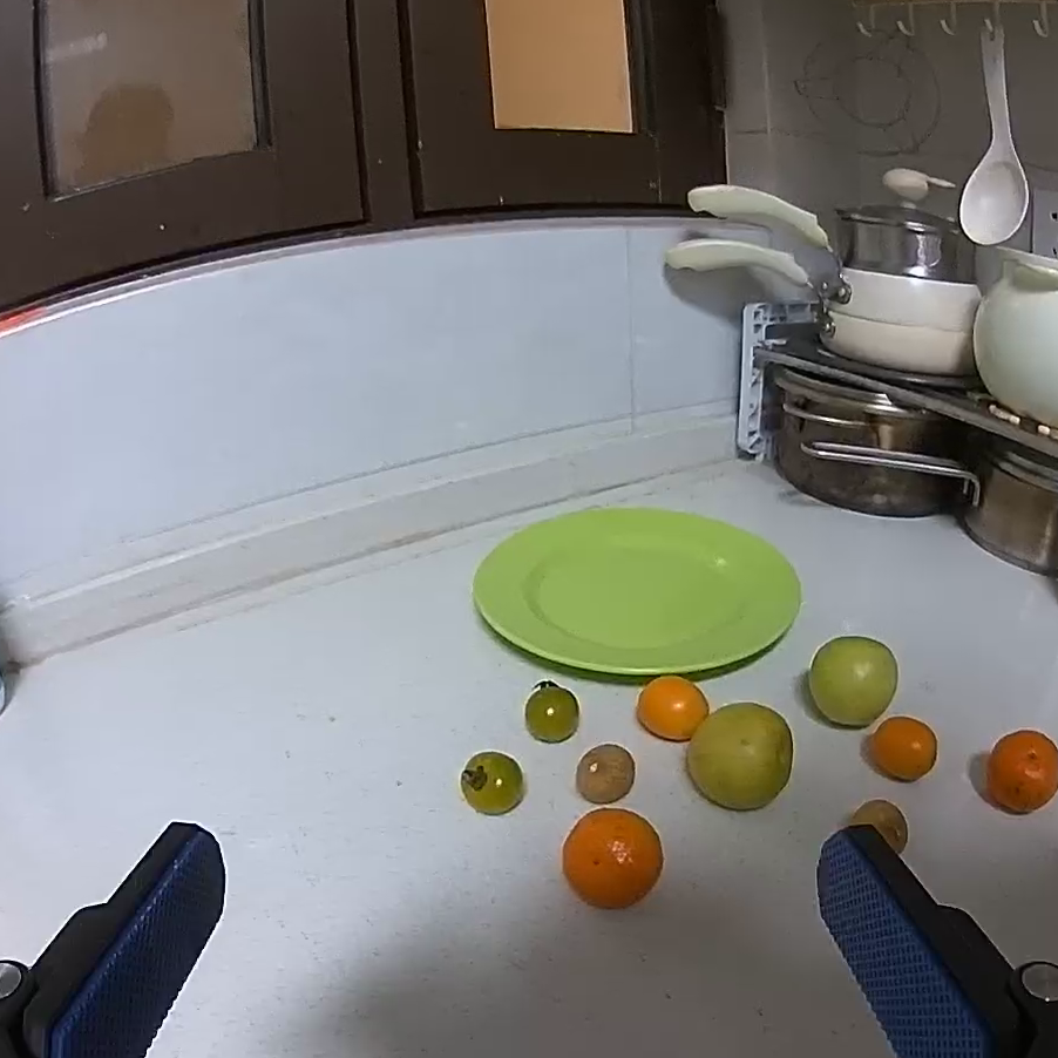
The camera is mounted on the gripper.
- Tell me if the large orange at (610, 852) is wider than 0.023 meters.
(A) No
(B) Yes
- B
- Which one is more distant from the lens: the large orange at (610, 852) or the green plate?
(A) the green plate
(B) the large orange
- A
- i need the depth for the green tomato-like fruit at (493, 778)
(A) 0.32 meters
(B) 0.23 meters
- A
